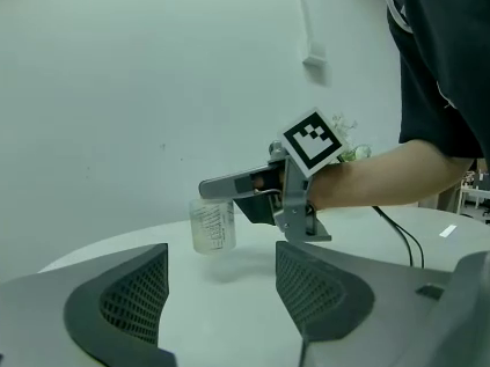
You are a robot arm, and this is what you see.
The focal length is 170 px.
the bottle grip opening (centimetres) ... 6
the bottle z-depth (centimetres) ... 23
